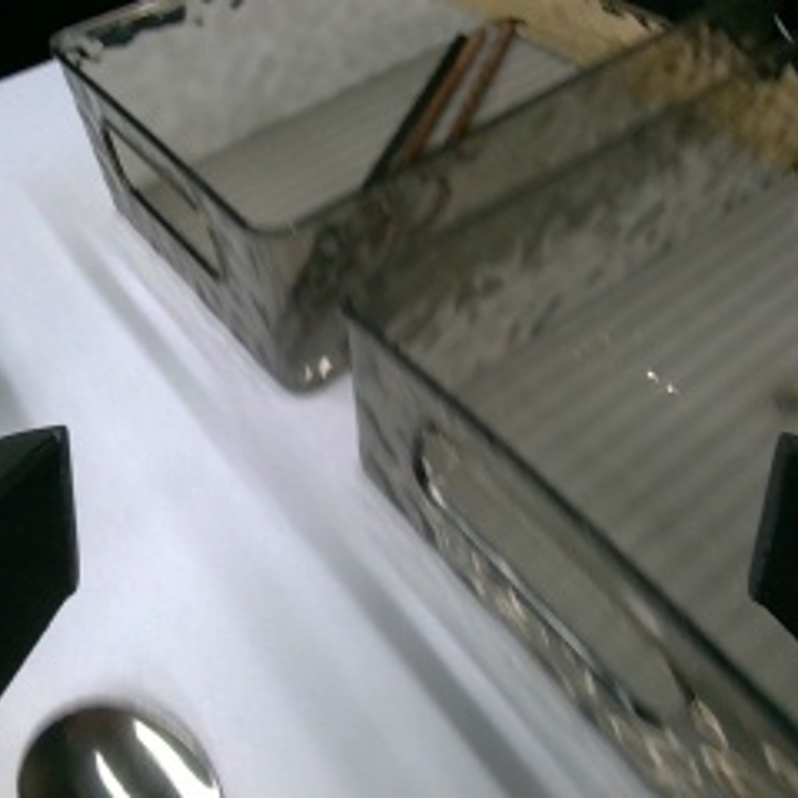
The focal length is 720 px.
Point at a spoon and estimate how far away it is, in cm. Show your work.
Position in the image: (111, 753)
Edges: (28, 751), (201, 751)
Size in pixels = 201 − 28 = 173 px
Real size ≈ 4.3 cm
Depth = focal length × real size / size in pixels = 720 × 4.3 / 173 = 17.9 cm
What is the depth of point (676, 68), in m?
0.269
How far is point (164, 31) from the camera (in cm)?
30.1
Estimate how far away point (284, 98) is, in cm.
35.5
